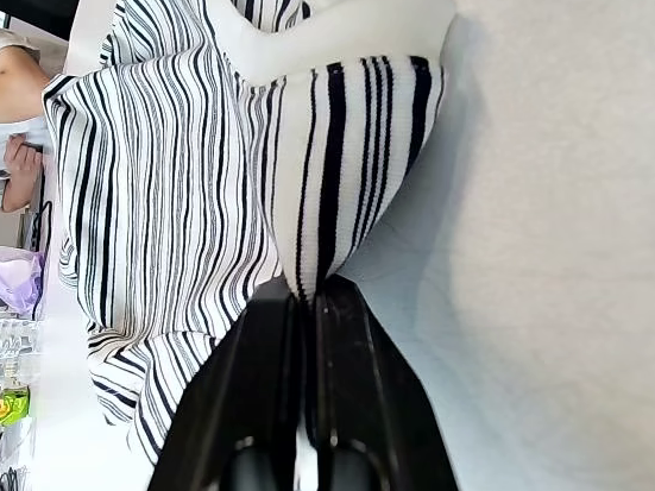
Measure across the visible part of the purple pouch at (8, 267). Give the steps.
True size ≈ 9.6 cm
Edge pixels: (3, 300), (12, 248)
Apparent size = √((12 - 3)² + (300 - 248)²) = 53 px
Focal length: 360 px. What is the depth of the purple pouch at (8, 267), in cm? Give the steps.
Distance from the camera = focal length · true size / apparent size = 360 · 9.6 / 53 = 65.2 cm
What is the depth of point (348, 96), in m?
0.074
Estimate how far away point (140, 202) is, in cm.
20.1
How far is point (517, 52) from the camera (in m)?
0.082
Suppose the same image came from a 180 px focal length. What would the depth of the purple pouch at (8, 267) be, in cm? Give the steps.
Distance from the camera = focal length · true size / apparent size = 180 · 9.6 / 53 = 32.6 cm
